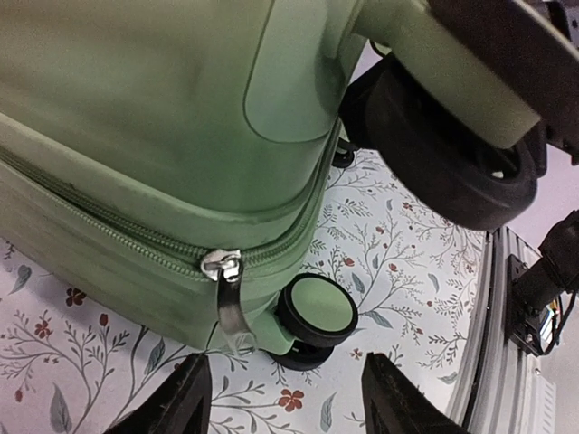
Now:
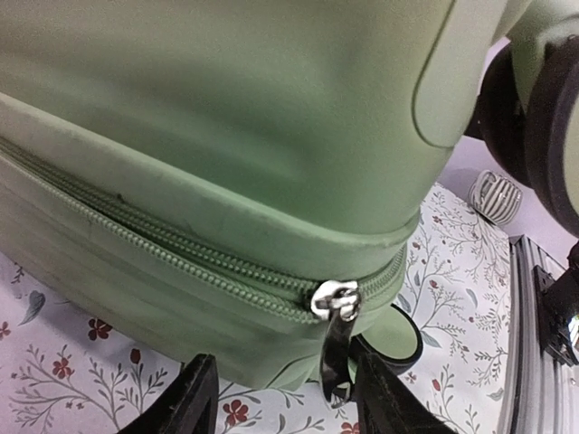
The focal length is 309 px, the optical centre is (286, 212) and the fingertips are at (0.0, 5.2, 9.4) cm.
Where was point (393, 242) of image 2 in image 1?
[263, 220]
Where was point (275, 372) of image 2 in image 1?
[209, 332]
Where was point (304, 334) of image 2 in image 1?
[210, 292]
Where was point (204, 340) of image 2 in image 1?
[154, 304]
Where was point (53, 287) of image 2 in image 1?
[38, 261]
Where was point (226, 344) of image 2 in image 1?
[171, 306]
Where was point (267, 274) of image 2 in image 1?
[167, 241]
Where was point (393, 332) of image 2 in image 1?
[328, 306]
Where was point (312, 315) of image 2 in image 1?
[204, 275]
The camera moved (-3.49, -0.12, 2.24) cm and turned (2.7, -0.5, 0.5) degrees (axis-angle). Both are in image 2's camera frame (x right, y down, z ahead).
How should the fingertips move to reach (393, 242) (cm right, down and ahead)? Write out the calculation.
Same point in image 1: (263, 220)
Lens distortion: small
Without the rotation = (263, 220) rotated by (-2.7, 0.5, -0.5) degrees = (266, 235)
Shift in x = 266 − 393 = -127 px
Pixels from centre = 266 − 286 = -20 px
Depth = (focal length × move right − pixels from centre × move ahead) / shift = (309 × (-3.49) − (-20) × 2.24) / (-127) = (-1078.41 − (-44.8)) / (-127) = -1033.61 / (-127) = 8.1 cm
Right of the camera = (x − centre x) × depth / focal length = (393 − 286) × 8.1 / 309 = 2.8 cm
Down from the camera = (y − centre y) × depth / focal length = (242 − 212) × 8.1 / 309 = 0.8 cm
From the fingertips = (right, down, depth) − fingertips = (2.8, 0.8, 8.1) − (0.0, 5.2, 9.4) = (2.8, -4.4, -1.3) cm
Between the fingers? no
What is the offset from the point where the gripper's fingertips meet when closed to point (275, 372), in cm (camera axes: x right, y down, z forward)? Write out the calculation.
Same point in image 1: (209, 332)
Lens distortion: too large to triangulate
Depth by eye ≈ 12.5 cm
Right of the camera ≈ -0.5 cm
Down from the camera ≈ 7.1 cm
From the fingertips = (right, down, depth) − fingertips = (-0.5, 7.1, 12.5) − (0.0, 5.2, 9.4) = (-0.5, 1.9, 3.1) cm
Between the fingers? no
